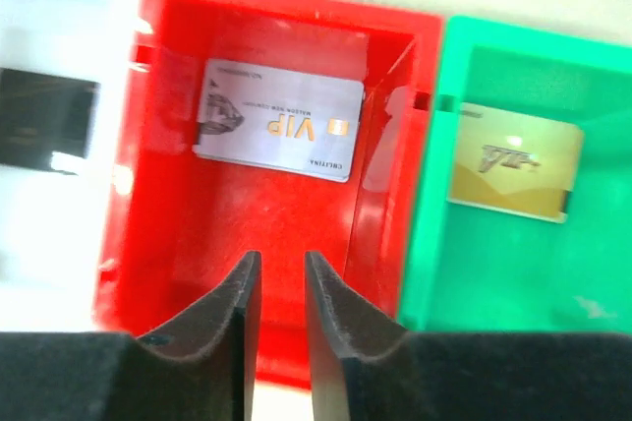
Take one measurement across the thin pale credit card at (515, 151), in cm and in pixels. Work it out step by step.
Actual span ≈ 5.7 cm
Edges: (504, 212), (523, 114)
Apparent span = √((523 - 504)² + (212 - 114)²) = 100 px
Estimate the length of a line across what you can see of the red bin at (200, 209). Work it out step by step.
Actual span ≈ 12.1 cm
Edges: (117, 159), (412, 208)
Apparent span = √((412 - 117)² + (208 - 159)²) = 299 px
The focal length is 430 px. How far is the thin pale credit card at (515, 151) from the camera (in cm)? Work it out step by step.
Depth = focal length · actual span / apparent span = 430 · 5.7 / 100 = 24.5 cm
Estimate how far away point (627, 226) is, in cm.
19.9
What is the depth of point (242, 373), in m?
0.11
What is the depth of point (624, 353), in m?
0.03
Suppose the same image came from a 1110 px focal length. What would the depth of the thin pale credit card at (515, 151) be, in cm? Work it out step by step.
Depth = focal length · actual span / apparent span = 1110 · 5.7 / 100 = 63.3 cm
